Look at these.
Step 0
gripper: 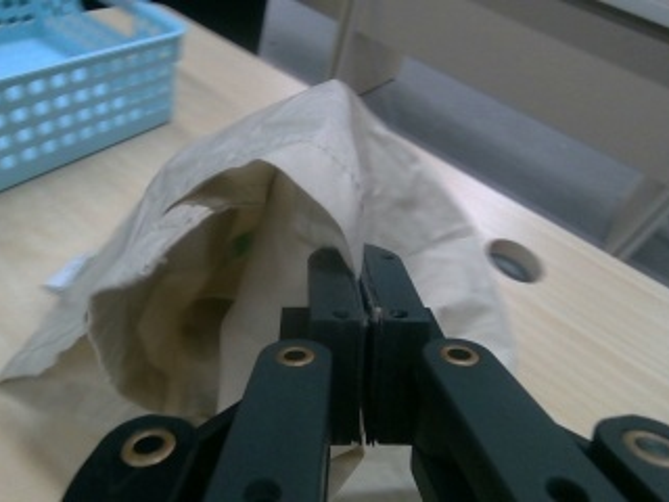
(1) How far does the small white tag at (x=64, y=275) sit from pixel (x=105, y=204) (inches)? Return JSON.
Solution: {"result_in": 2.7}
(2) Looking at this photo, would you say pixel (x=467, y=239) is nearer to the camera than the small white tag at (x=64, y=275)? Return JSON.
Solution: {"result": true}
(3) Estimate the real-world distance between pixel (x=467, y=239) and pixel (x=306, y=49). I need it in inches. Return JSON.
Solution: {"result_in": 91.4}
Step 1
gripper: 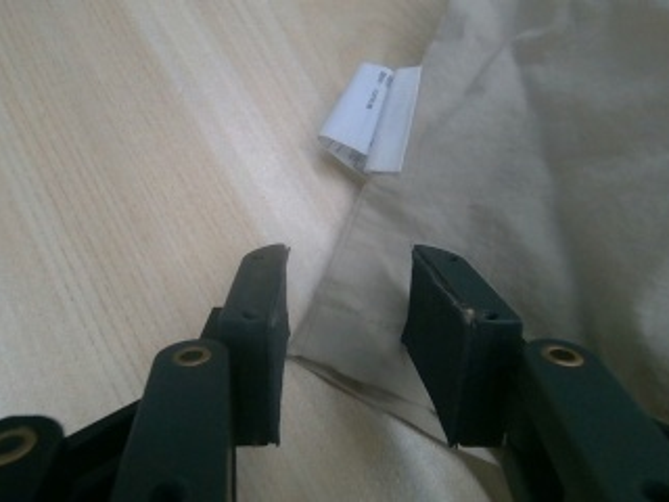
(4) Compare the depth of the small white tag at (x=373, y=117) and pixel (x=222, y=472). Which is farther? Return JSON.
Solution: {"result": "small white tag at (x=373, y=117)"}
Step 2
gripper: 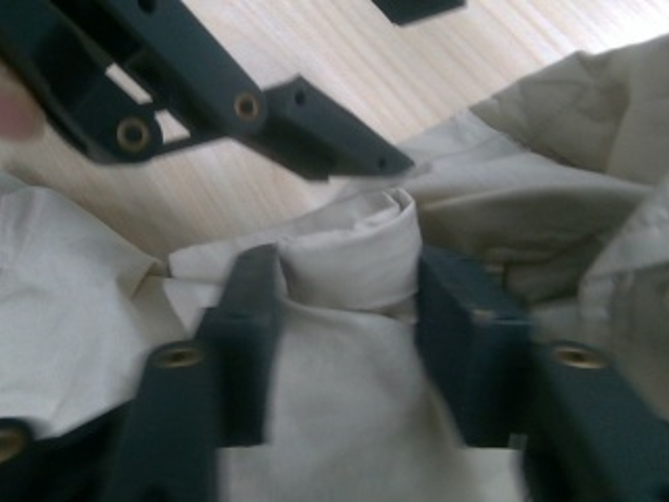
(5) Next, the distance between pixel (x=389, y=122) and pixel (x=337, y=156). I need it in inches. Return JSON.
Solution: {"result_in": 3.4}
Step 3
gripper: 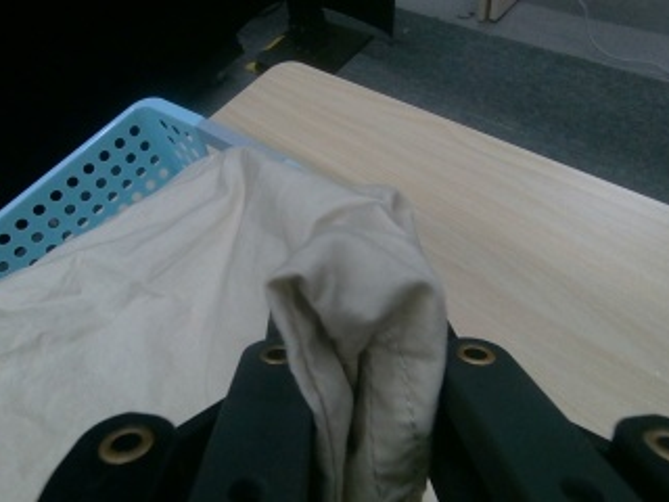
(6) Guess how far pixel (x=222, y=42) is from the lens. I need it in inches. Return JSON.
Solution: {"result_in": 54.5}
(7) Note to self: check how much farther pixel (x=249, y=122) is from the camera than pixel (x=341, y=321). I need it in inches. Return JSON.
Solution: {"result_in": 14.1}
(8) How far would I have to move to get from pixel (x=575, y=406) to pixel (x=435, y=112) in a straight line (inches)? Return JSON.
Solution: {"result_in": 48.4}
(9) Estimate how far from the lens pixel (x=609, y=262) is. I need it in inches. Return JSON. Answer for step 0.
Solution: {"result_in": 16.6}
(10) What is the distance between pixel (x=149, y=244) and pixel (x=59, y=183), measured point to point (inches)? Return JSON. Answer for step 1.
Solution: {"result_in": 1.2}
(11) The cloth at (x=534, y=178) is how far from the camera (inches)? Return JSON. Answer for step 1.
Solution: {"result_in": 4.2}
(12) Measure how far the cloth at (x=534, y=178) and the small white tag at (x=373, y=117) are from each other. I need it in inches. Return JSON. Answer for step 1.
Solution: {"result_in": 1.8}
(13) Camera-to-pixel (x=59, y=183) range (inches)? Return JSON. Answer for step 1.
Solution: {"result_in": 4.7}
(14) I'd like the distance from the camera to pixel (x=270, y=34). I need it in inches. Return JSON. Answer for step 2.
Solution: {"result_in": 7.3}
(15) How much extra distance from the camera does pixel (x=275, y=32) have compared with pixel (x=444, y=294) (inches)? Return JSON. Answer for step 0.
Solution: {"result_in": 85.0}
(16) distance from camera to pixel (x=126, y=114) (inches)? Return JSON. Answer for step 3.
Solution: {"result_in": 13.0}
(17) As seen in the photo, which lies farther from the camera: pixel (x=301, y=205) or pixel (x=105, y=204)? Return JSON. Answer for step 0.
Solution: {"result": "pixel (x=105, y=204)"}
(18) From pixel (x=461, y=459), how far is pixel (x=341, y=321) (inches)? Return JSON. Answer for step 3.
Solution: {"result_in": 1.0}
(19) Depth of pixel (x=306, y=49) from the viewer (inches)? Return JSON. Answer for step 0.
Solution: {"result_in": 89.3}
